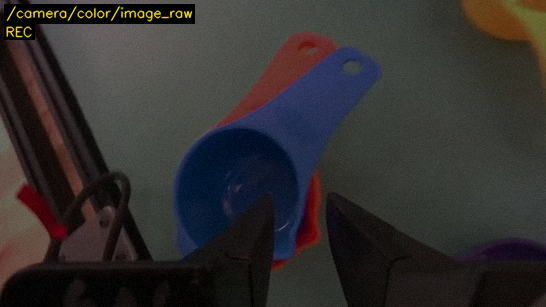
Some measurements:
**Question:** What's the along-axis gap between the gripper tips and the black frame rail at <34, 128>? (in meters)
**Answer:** 0.163 meters in the pointing direction.

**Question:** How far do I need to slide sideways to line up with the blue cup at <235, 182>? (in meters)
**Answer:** About 0.034 meters to the left, I think.

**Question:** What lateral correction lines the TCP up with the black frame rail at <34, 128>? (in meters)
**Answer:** Roughly 0.247 meters to the left for the black frame rail at <34, 128>.

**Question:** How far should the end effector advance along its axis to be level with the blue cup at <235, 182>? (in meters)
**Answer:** 0.050 meters ahead.

